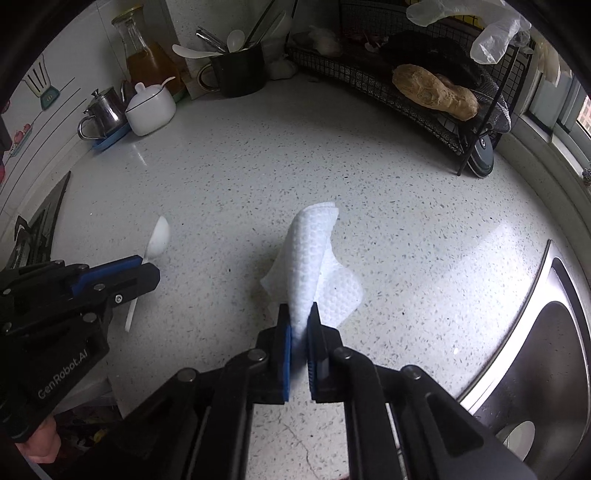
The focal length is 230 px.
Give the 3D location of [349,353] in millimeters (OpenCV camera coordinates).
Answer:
(20, 38, 77)

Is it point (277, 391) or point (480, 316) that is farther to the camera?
point (480, 316)

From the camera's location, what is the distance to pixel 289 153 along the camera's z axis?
0.709ft

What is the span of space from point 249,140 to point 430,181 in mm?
202

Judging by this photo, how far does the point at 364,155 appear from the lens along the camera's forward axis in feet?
0.683

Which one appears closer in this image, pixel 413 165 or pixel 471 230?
pixel 471 230

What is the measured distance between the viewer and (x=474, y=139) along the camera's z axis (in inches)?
6.06

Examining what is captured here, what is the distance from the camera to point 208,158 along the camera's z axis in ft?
0.745

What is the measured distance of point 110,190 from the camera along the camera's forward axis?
0.234 meters

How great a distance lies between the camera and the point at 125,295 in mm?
91

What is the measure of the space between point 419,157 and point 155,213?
0.287m

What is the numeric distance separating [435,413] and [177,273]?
0.189m

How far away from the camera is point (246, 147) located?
227 millimetres

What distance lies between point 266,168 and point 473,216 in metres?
0.211

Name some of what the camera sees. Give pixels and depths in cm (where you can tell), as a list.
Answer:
- spoon [159,238]: 14.3 cm
- steel sink [547,325]
- white embossed paper towel [310,255]: 11.1 cm

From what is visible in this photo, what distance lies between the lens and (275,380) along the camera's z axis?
0.066 m

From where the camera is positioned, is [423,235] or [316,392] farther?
[423,235]

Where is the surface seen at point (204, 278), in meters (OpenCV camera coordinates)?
(-0.072, 0.021, 0.163)
